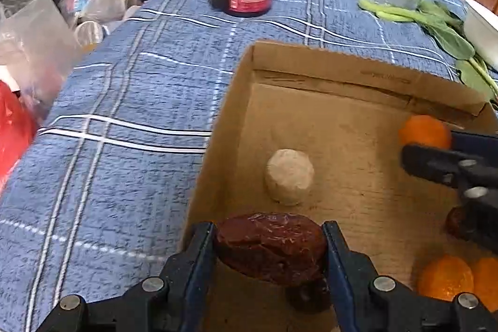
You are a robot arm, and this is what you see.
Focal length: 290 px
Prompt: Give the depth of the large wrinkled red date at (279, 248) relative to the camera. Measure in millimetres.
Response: 99 mm.

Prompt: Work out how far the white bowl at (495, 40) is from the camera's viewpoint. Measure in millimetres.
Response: 250 mm.

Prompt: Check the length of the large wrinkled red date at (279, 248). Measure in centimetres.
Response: 4.0 cm.

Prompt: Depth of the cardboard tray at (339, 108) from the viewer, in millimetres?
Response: 209 mm.

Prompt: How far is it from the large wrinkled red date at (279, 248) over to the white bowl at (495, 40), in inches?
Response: 14.0 in.

